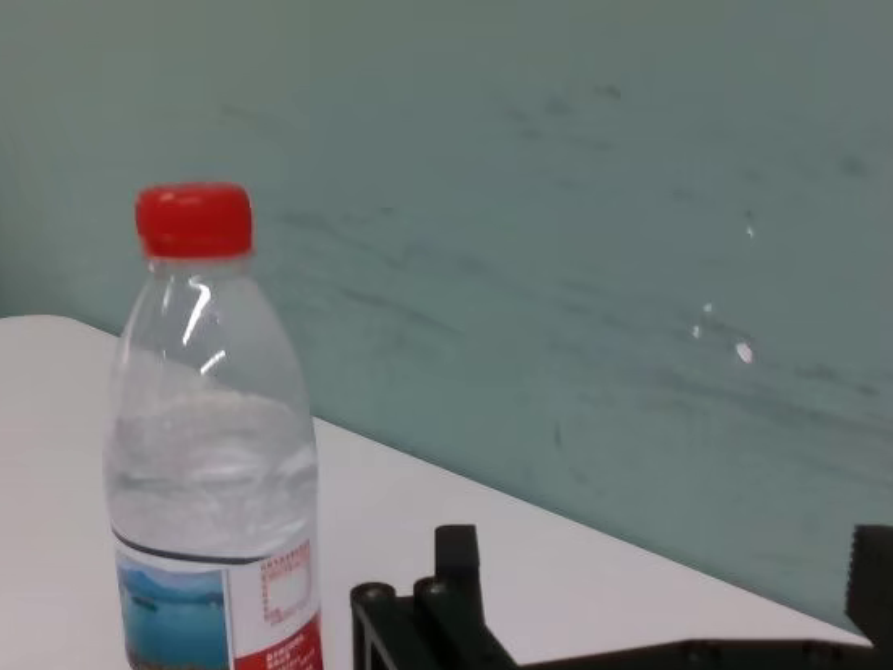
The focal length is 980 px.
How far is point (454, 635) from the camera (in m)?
0.133
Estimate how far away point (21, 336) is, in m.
0.907
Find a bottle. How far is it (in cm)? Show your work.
Pixel: (209, 446)
Endpoints: (106, 486), (316, 478)
Span in pixels = √((316 - 106)² + (486 - 478)²) = 210 px
True span ≈ 6.2 cm
Distance from the camera = focal length × true span / span in pixels = 980 × 6.2 / 210 = 28.9 cm
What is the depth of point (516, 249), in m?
0.559
